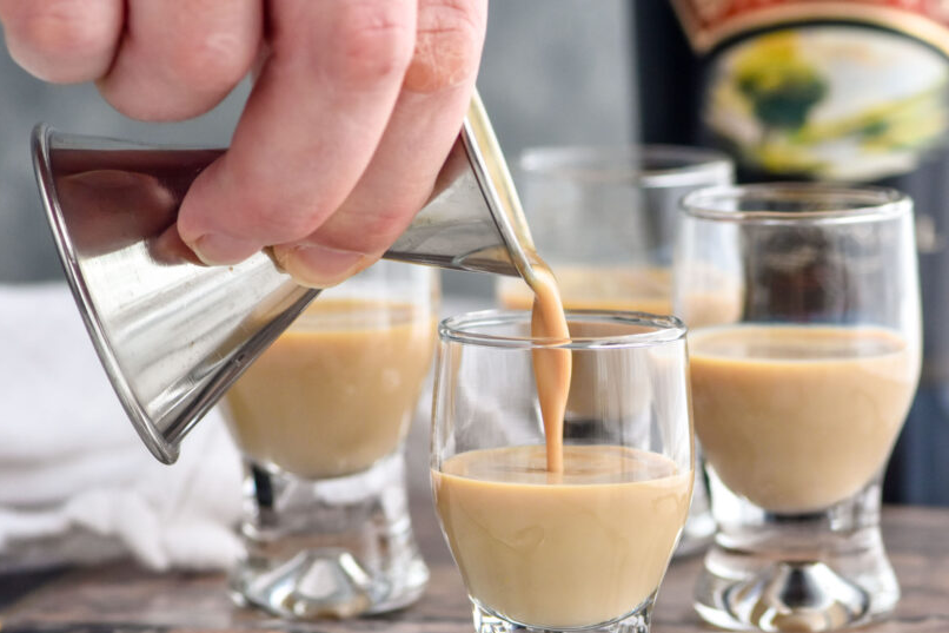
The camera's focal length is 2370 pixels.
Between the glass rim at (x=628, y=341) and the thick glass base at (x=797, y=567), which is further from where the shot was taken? The thick glass base
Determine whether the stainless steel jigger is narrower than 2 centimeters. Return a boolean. False
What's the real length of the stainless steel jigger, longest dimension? 7.1 centimeters
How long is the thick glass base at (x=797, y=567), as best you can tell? 3.5 centimeters
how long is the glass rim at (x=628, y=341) 4.0 centimeters
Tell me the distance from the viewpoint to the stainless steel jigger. 38.2 centimeters
